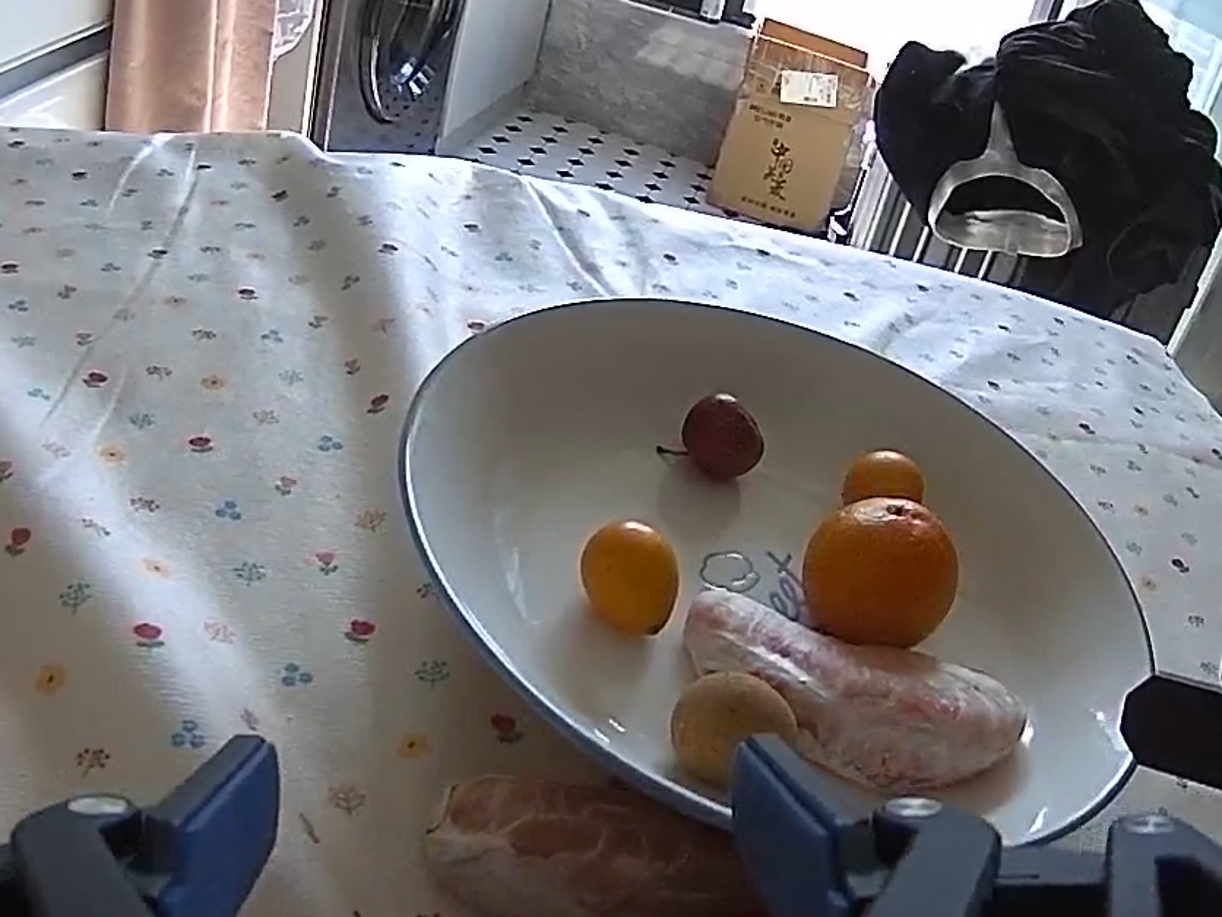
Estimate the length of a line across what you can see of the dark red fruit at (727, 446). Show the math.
Physical size ~ 2.6 cm
Edge pixels: (689, 408), (751, 470)
Apparent size = sqrt((751 - 689)**2 + (470 - 408)**2) = 88 px
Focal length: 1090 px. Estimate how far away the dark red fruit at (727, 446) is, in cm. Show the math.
Distance from the camera = focal length * physical size / apparent size = 1090 * 2.6 / 88 = 32.2 cm
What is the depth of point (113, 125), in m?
1.10
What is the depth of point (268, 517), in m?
0.28
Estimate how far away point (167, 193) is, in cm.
41.6
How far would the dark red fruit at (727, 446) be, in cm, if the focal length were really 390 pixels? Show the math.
Distance from the camera = focal length * physical size / apparent size = 390 * 2.6 / 88 = 11.5 cm
